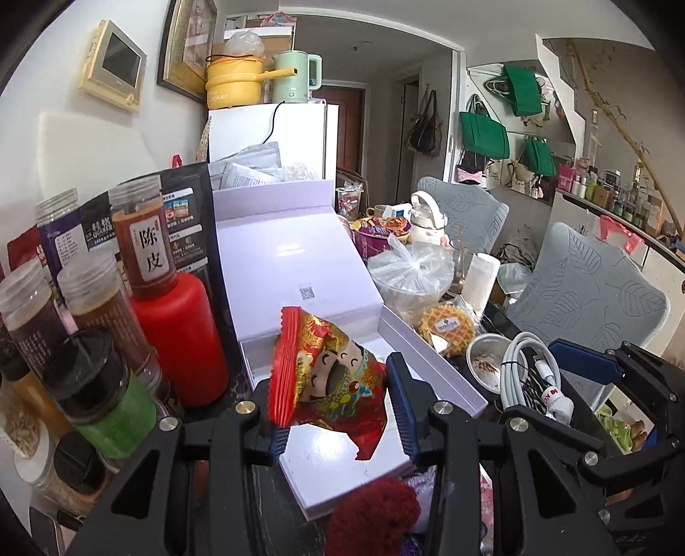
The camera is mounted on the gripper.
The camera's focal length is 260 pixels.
Operator: which is deeper the red bottle @ (180,338) or the point at (467,228)
Robot: the point at (467,228)
Operator: How far away does the point at (412,96) sit from the point where this was shot?
Robot: 92.4 inches
Operator: The point at (360,77) and the point at (281,98): which of them is farther from the lens?
Robot: the point at (360,77)
Operator: Which of the point at (388,202) and the point at (204,109) is the camera farther from?
Robot: the point at (388,202)
Operator: depth of the point at (129,321)
Robot: 6.4 inches
Operator: Next, the distance between the red bottle @ (180,338) and the point at (129,321).
Robot: 2.8 inches
Operator: How far are the point at (360,77) and the point at (467,228) from each other?
Robot: 128.0 inches
